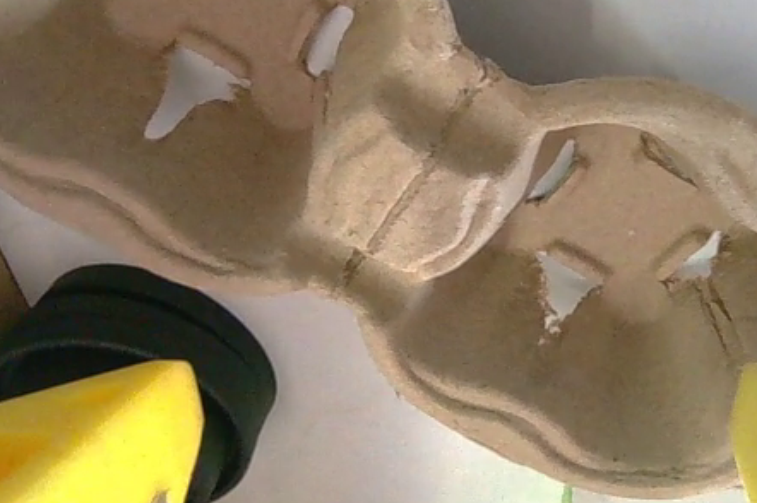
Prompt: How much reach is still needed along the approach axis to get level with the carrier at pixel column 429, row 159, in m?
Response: 0.041

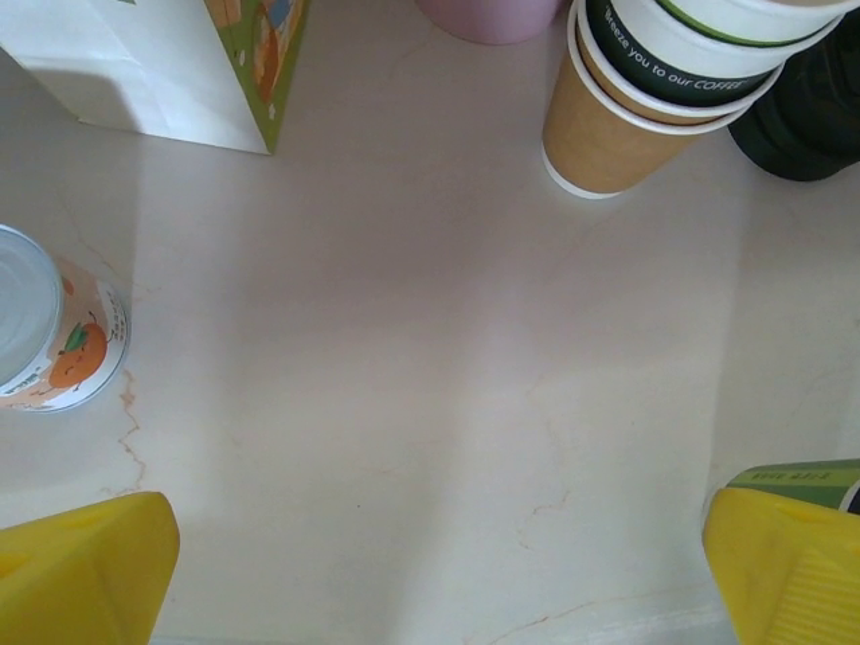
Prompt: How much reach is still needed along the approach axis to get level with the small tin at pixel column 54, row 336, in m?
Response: 0.117

